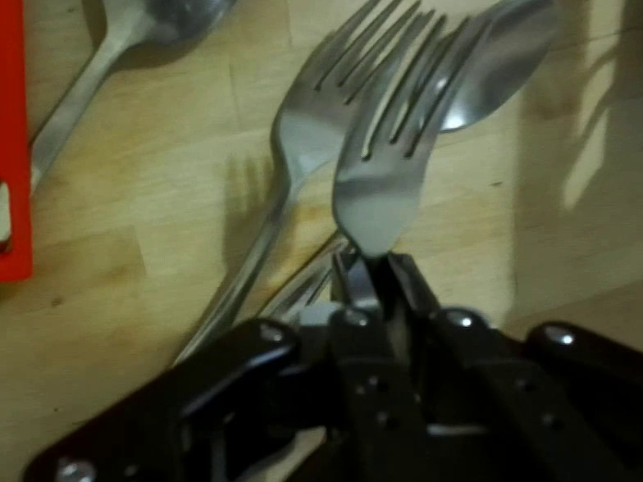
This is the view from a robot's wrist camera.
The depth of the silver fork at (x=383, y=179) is 16.9 cm.
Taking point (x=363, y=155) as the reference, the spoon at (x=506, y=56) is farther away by 3.9 cm.
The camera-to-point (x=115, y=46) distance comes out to 16.6 cm.
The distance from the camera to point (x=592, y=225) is 27.9 cm.
